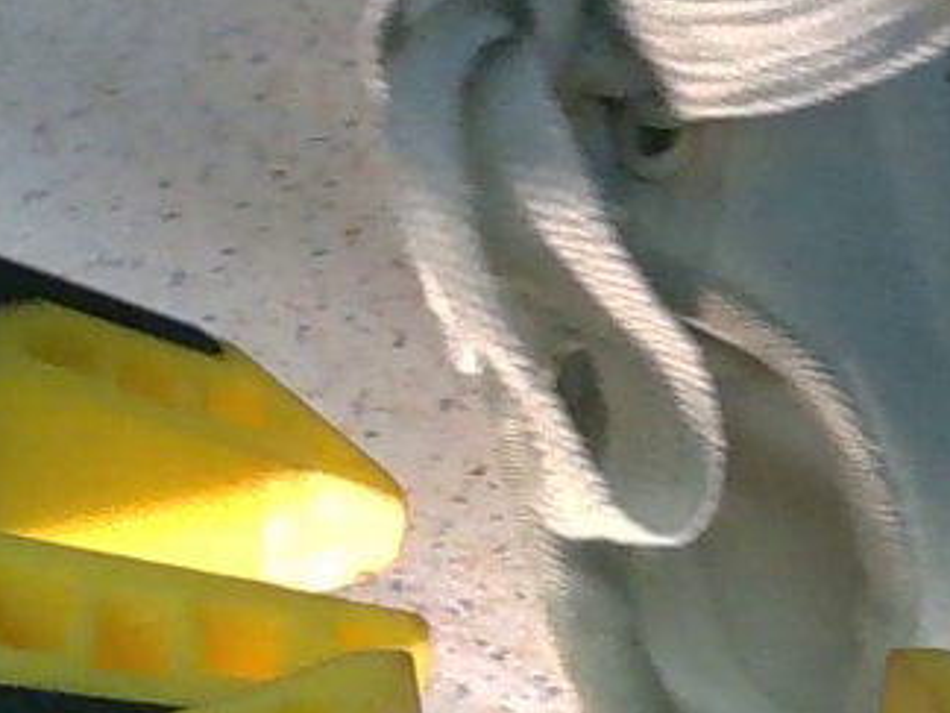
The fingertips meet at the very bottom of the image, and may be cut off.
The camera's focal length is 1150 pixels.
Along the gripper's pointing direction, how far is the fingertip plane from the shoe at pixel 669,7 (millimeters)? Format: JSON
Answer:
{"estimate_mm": 66}
